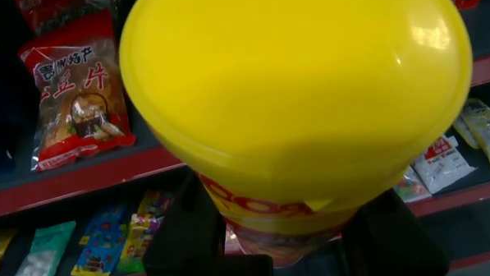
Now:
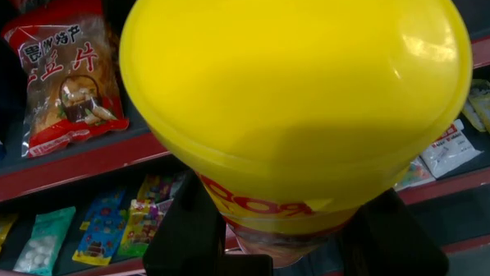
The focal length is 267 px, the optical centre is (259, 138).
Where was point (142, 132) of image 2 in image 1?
[148, 148]
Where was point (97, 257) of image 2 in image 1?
[96, 272]
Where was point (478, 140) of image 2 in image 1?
[472, 157]
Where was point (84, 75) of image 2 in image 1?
[94, 93]
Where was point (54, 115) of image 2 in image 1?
[64, 130]
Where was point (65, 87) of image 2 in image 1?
[76, 104]
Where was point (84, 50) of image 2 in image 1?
[96, 69]
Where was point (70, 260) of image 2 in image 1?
[69, 275]
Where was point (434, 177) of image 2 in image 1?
[430, 192]
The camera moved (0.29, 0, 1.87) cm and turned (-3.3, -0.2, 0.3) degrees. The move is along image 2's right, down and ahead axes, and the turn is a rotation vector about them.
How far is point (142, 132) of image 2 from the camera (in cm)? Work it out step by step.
Same point in image 1: (148, 148)
Lens distortion: small
With the camera's turn undone = (148, 148) rotated by (3.3, 0.2, -0.3) degrees = (149, 133)
Shift in x = 149 - 142 = 7 px, too small to triangulate
Depth by eye ≈ 37.7 cm
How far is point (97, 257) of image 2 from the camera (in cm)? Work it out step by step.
Same point in image 1: (96, 272)
Lens distortion: small
With the camera's turn undone = (96, 272) rotated by (3.3, 0.2, -0.3) degrees = (102, 254)
Shift in x = 102 - 97 = 5 px, too small to triangulate
Depth by eye ≈ 73.2 cm
